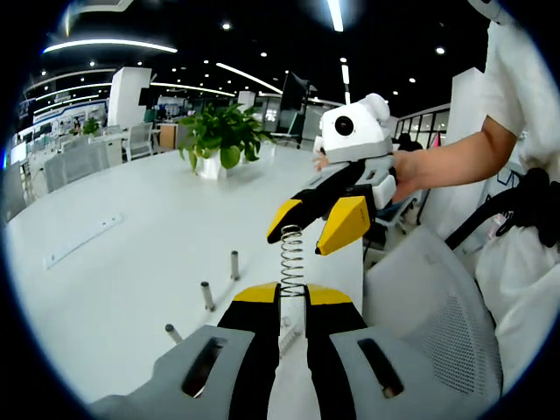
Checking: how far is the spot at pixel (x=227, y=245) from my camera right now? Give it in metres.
Roughly 0.364m.

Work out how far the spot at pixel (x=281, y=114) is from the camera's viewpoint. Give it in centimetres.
Depth: 159.1cm.

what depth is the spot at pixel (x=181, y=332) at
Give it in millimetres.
The spot at pixel (x=181, y=332) sits about 174mm away.

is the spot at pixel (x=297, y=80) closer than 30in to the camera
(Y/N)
N

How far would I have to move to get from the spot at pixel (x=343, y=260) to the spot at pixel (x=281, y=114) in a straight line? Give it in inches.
Somewhere around 61.5in.

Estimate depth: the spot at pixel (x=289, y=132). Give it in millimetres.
That's 1812mm.

